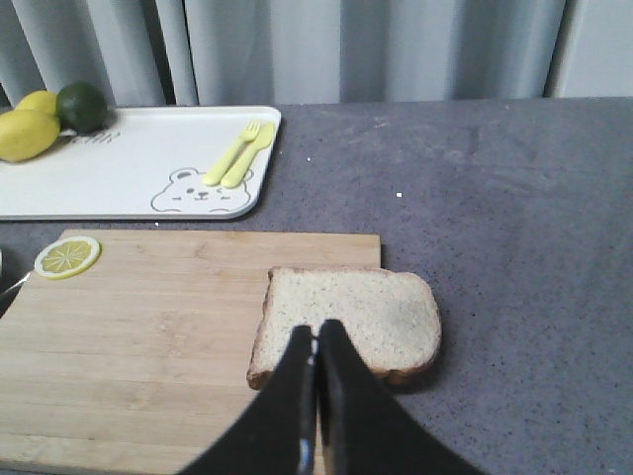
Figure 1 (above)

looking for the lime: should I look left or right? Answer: left
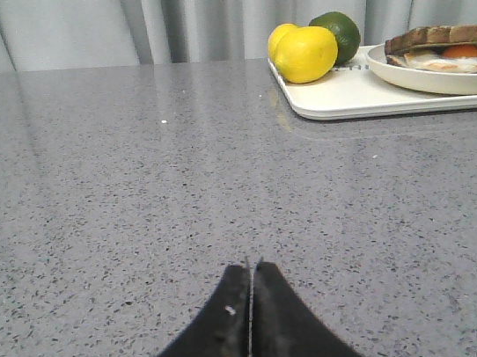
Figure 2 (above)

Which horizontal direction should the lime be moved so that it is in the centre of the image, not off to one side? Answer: left
